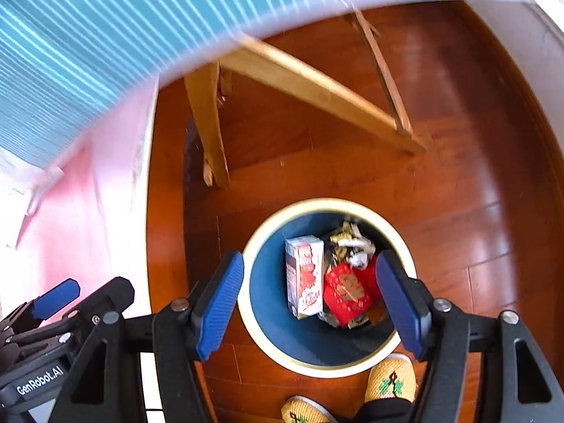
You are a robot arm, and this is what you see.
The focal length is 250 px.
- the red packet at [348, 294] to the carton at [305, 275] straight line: 8 cm.
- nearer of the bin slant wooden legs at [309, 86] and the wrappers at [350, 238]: The bin slant wooden legs.
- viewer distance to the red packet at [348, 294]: 39 cm.
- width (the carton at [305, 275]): 6 cm.
